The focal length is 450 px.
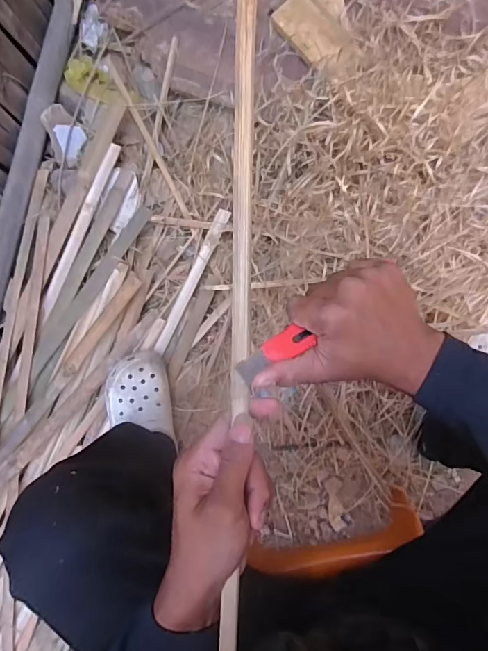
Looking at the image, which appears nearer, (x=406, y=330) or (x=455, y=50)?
(x=406, y=330)

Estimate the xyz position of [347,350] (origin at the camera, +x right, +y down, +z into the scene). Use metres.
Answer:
(0.074, 0.018, 0.326)

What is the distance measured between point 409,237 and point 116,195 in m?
0.496

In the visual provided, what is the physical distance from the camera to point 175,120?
2.759 ft

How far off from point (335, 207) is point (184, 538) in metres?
0.559

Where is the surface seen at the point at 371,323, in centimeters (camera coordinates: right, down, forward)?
(9.0, -0.1, 32.3)

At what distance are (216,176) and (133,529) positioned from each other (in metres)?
0.603

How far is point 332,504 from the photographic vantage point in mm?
778

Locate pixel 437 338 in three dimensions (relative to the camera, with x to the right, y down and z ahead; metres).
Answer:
(0.146, 0.010, 0.343)

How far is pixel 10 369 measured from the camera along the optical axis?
74.8cm

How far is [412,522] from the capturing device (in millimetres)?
647

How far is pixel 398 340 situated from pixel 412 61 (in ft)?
1.943

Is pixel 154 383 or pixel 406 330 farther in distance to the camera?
pixel 154 383

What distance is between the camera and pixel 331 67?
0.719m

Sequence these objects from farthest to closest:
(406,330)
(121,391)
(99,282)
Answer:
(99,282) > (121,391) > (406,330)

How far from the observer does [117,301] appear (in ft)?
2.517

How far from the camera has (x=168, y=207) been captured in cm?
81.1

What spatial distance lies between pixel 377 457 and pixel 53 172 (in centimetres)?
75.2

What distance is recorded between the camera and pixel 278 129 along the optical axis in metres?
0.704

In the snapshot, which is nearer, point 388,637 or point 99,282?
point 388,637

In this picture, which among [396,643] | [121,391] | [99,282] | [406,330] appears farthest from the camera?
[99,282]

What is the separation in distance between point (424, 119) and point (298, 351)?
518mm

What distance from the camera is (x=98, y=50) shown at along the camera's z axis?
872 mm
